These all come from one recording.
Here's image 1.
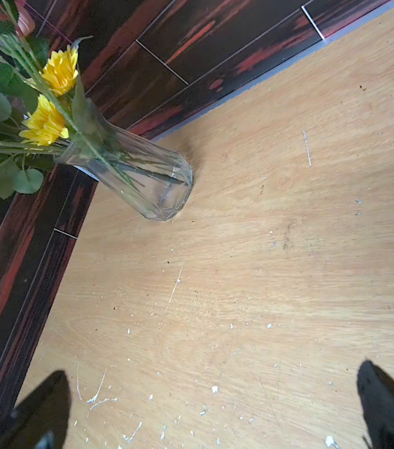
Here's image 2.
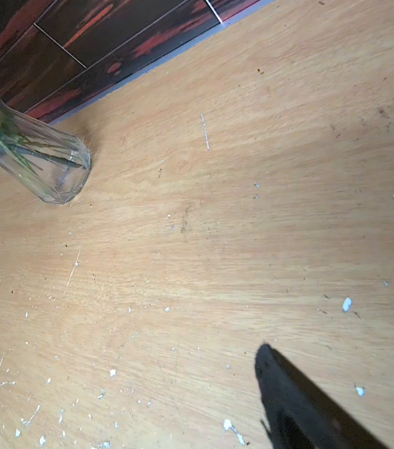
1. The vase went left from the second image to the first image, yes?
no
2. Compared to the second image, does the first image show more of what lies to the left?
yes
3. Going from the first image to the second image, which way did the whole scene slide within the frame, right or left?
left
